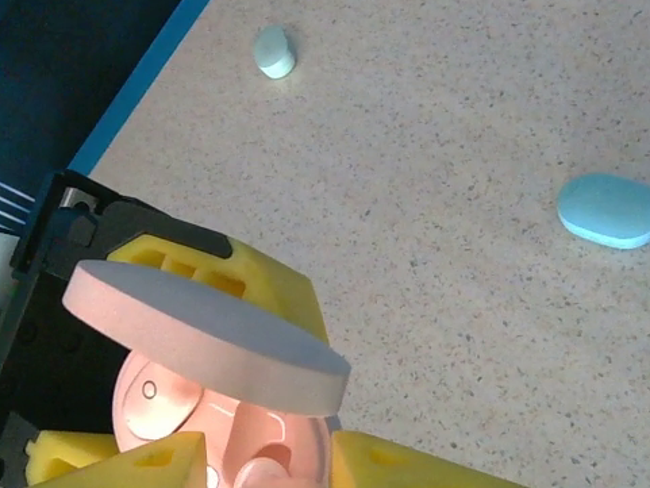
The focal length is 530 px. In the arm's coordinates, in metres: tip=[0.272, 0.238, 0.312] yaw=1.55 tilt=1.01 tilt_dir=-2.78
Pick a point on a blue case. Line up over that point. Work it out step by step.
Blue case: pixel (610, 211)
Where the gripper would land: (295, 461)
Gap right in the picture ≈ 0.089 m
Gap up in the picture ≈ 0.158 m
Picture right, in the arm's axes = (cos(yaw), sin(yaw)) = (cos(1.55), sin(1.55)) = (0.021, 1.000)
Picture up, in the arm's axes = (-sin(yaw), cos(yaw)) = (-1.000, 0.021)
Move = gap right × picture right + gap up × picture up = 0.089 × (0.021, 1.000) + 0.158 × (-1.000, 0.021) = (-0.156, 0.092) m
Target = tip + move = (0.272, 0.238) + (-0.156, 0.092) = (0.116, 0.330) m
Distance to move = √((-0.156)² + 0.092²) = 0.181 m
Lined up already (within 0.02 m)? 0.181 ≥ 0.02, so no
